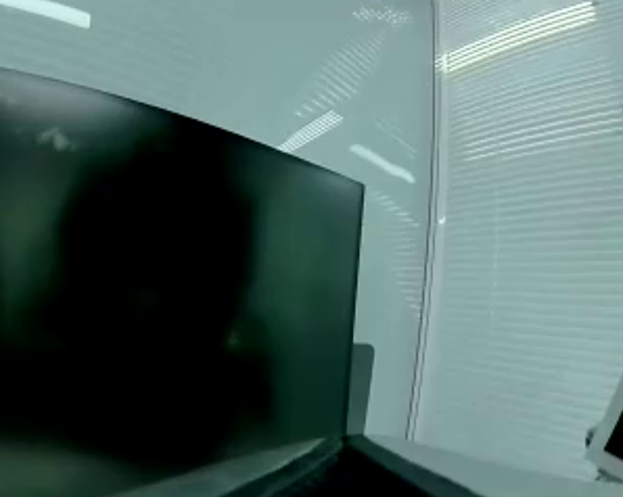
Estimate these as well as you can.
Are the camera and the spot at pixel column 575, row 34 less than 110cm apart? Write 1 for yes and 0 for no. 1
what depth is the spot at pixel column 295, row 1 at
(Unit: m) 0.590
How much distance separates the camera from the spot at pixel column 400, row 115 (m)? 0.774
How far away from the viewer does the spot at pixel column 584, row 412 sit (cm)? 43.3
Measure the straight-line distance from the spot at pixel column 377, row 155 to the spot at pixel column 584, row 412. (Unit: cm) 70.5
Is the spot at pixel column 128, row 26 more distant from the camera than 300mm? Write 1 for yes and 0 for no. 1
